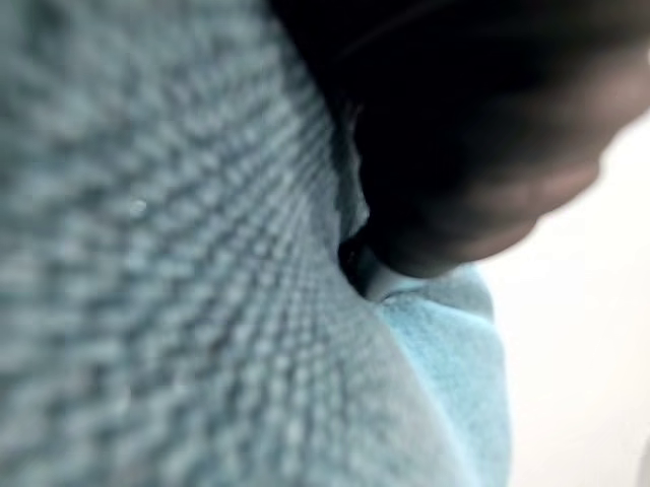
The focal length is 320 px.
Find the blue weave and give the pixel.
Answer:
[153, 255]

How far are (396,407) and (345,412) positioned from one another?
18 mm

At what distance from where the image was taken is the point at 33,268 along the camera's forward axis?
0.039 m

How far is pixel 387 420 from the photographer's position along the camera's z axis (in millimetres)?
66

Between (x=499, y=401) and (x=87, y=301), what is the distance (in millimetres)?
134

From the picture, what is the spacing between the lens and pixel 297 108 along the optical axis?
62 mm

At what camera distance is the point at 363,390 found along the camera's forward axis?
0.064 metres

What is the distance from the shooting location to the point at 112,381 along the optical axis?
4.0 cm

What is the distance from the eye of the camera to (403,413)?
0.237 feet

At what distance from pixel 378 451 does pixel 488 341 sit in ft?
0.275

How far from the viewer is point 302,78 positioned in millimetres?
62

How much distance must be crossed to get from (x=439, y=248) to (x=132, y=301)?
60 mm

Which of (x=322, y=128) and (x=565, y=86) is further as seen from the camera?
(x=322, y=128)

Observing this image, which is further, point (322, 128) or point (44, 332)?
point (322, 128)

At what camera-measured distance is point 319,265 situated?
0.241ft

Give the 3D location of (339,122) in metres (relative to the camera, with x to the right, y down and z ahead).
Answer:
(0.002, -0.033, 0.076)

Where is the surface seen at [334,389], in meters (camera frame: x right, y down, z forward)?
(0.001, 0.024, 0.059)
